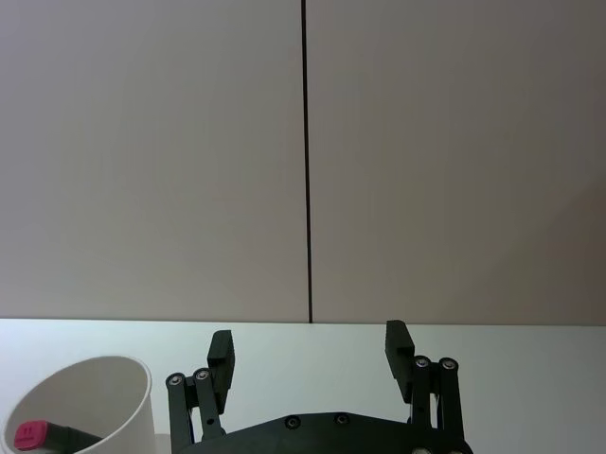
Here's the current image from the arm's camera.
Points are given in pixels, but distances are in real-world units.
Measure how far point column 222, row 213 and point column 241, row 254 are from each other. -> 0.057 m
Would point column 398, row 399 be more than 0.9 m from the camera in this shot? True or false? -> False
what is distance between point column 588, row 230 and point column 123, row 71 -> 0.527 m
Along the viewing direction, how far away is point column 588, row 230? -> 0.412 m
